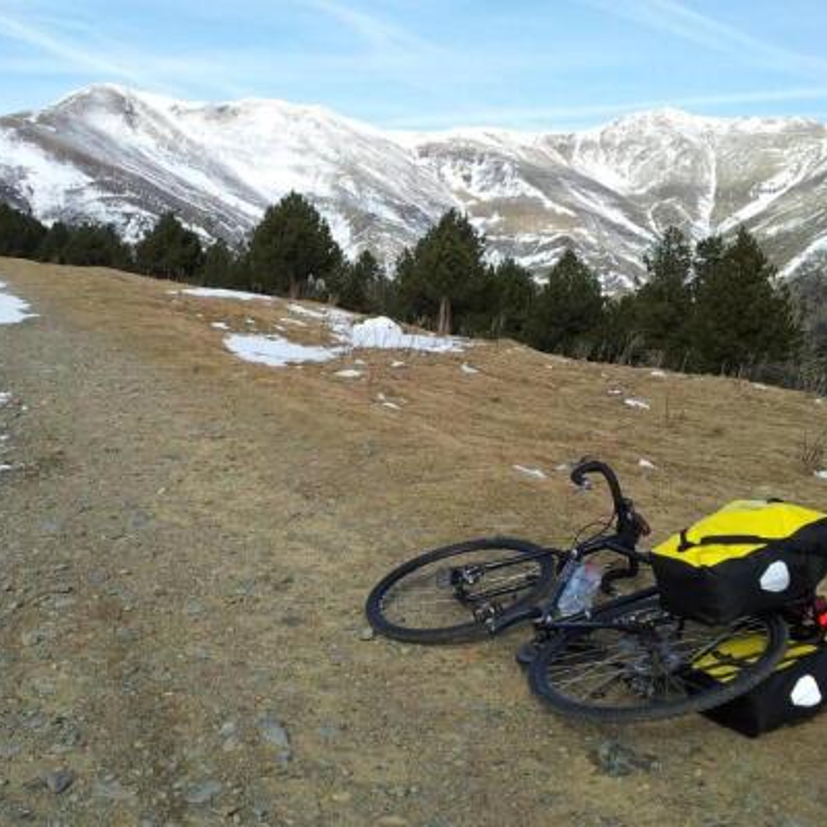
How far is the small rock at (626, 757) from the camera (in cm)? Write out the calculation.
Endpoints: (595, 745), (652, 771)
Physical size ≈ 32.9 cm
Apparent size = √((652 − 595)² + (771 − 745)²) = 63 px
Focal length ≈ 860 px
Depth = focal length × physical size ÷ apparent size = 860 × 32.9 ÷ 63 = 449.1 cm
